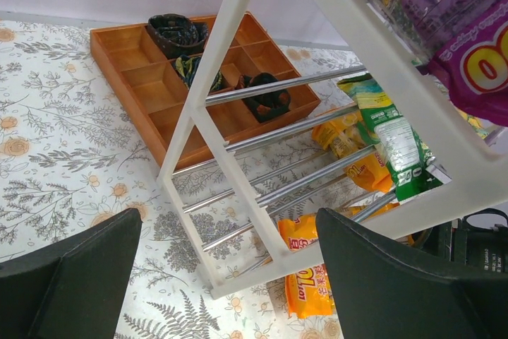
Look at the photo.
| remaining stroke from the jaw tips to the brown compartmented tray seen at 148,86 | 360 mm |
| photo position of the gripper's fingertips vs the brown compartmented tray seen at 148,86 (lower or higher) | Lower |
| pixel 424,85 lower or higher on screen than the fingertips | Higher |
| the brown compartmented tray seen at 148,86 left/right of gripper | Left |
